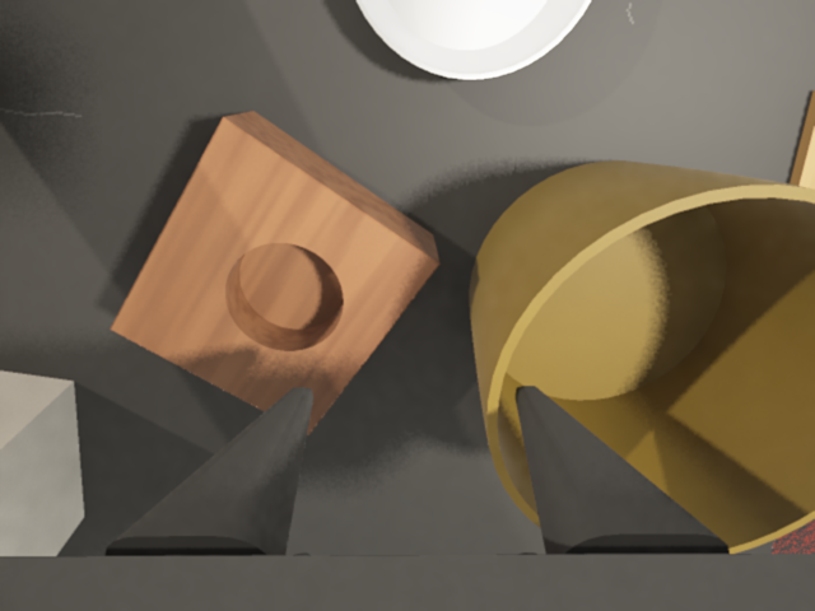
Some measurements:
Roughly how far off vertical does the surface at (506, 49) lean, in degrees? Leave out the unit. 34
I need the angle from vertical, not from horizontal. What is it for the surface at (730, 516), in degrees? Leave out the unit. 3
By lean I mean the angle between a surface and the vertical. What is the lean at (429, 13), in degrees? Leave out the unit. 90
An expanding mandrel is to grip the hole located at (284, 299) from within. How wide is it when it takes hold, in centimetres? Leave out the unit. 3
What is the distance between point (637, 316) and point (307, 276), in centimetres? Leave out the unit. 12
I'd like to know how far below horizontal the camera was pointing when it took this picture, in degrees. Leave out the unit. 66
